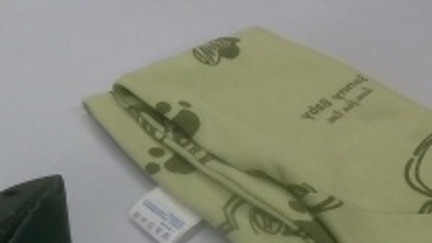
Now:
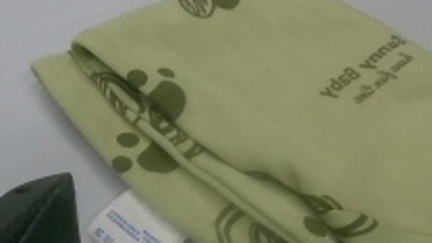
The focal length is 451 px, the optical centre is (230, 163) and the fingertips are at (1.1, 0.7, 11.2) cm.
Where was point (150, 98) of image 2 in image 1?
[173, 122]
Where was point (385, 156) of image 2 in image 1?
[350, 159]
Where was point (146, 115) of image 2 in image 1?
[170, 134]
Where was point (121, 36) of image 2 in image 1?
[151, 79]
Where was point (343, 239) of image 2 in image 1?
[318, 215]
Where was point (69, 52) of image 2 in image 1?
[111, 92]
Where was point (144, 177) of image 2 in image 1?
[169, 177]
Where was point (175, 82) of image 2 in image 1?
[191, 110]
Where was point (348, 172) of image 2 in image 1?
[322, 170]
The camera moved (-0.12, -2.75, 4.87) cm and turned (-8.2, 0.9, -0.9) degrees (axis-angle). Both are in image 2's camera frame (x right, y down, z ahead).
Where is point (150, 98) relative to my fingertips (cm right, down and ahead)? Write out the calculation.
Match in image 1: (173, 122)
Lens distortion: small
Corrected for the turn = (173, 122) rotated by (8.2, -0.9, 0.9) degrees = (166, 54)
Shift in y = 54 - 98 = -44 px
Pixels from centre = 54 - 163 = -109 px
Depth = (focal length × move down - pixels from centre × move ahead) / shift = (451 × (-2.75) - (-109) × 4.87) / (-44) = (-1240.25 - (-530.83)) / (-44) = -709.42 / (-44) = 16.1 cm
Right of the camera = (x - centre x) × depth / focal length = (150 - 230) × 16.1 / 451 = -2.9 cm
Down from the camera = (y - centre y) × depth / focal length = (98 - 163) × 16.1 / 451 = -2.3 cm
Offset = (right, down, depth) - fingertips = (-2.9, -2.3, 16.1) - (1.1, 0.7, 11.2) = (-4.0, -3.0, 4.9) cm
Between the fingers? no
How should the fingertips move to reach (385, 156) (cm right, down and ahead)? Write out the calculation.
Match in image 1: (350, 159)
Lens distortion: small
Corrected for the turn = (350, 159) rotated by (8.2, -0.9, 0.9) degrees = (344, 96)
Shift in y = 96 - 156 = -60 px
Pixels from centre = 96 - 163 = -67 px
Depth = (focal length × move down - pixels from centre × move ahead) / shift = (451 × (-2.75) - (-67) × 4.87) / (-60) = (-1240.25 - (-326.29)) / (-60) = -913.96 / (-60) = 15.2 cm
Right of the camera = (x - centre x) × depth / focal length = (385 - 230) × 15.2 / 451 = 5.2 cm
Down from the camera = (y - centre y) × depth / focal length = (156 - 163) × 15.2 / 451 = -0.2 cm
Offset = (right, down, depth) - fingertips = (5.2, -0.2, 15.2) - (1.1, 0.7, 11.2) = (4.1, -0.9, 4.0) cm
Between the fingers? no
